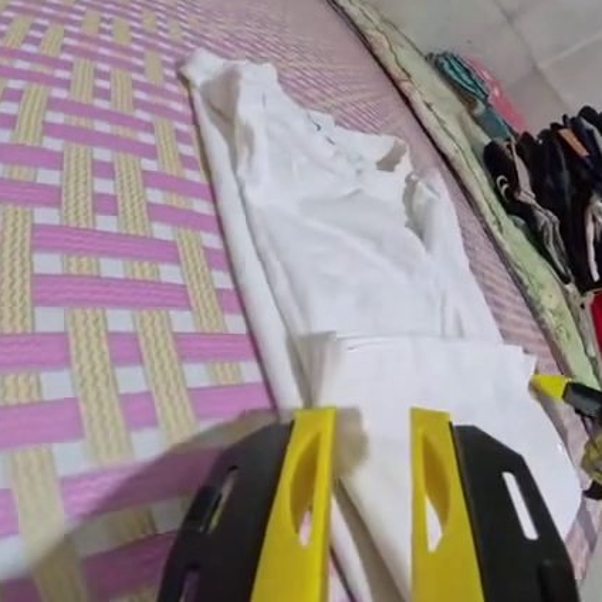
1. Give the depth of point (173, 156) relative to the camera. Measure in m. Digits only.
0.273
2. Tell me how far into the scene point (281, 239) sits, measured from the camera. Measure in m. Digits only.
0.281
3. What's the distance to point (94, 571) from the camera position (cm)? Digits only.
11.5
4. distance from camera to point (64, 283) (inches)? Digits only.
7.0
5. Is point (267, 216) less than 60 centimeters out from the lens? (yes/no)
Yes
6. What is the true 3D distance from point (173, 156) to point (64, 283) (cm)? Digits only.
13.1
